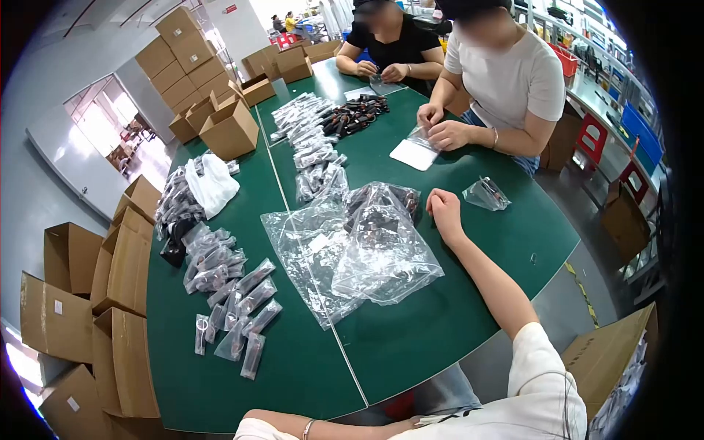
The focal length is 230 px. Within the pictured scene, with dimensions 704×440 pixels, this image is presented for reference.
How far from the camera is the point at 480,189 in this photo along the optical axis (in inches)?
16.34

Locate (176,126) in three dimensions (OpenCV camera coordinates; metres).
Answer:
(-0.878, -0.565, 0.970)

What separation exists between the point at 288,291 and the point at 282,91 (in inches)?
41.13

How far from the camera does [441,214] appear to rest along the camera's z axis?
36.5 centimetres

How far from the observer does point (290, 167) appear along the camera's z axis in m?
0.64

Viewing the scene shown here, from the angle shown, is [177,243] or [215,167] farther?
[215,167]

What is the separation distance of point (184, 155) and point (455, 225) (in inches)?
52.12

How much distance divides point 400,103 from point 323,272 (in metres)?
0.64

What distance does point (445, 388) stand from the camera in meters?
0.34

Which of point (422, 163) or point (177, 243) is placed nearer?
point (422, 163)

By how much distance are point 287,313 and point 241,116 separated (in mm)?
679

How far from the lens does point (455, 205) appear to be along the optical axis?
1.201ft

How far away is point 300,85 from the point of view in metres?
1.04

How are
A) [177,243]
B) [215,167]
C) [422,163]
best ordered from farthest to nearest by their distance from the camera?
[215,167], [177,243], [422,163]

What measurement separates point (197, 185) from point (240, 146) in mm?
220

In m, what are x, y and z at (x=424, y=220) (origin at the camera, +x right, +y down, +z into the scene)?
(0.195, -0.010, 0.440)

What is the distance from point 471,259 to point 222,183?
0.67 m

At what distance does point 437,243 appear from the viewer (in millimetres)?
401

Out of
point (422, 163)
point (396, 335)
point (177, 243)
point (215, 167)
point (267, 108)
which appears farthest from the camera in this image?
point (267, 108)

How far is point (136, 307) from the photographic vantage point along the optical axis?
0.93 m

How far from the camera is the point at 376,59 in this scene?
0.86 m

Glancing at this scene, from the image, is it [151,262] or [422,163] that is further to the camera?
[151,262]

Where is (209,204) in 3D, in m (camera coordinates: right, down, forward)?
(-0.372, -0.064, 0.618)
